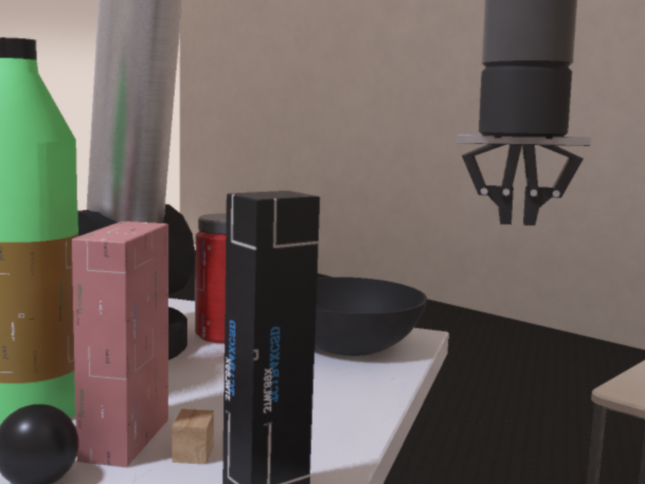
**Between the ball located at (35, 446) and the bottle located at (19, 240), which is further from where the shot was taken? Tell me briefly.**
Looks like the bottle.

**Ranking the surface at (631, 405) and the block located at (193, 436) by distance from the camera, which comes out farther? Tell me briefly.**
The surface at (631, 405), by depth.

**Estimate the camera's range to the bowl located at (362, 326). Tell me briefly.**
Around 787 mm.

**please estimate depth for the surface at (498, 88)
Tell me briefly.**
I'd say 517 mm.

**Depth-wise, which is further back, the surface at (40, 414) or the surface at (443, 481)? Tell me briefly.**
The surface at (443, 481) is farther.

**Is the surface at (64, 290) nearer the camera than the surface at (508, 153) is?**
no

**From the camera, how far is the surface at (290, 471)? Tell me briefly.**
About 514 mm.

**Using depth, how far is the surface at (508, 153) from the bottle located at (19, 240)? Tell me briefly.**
It comes to 373 mm.

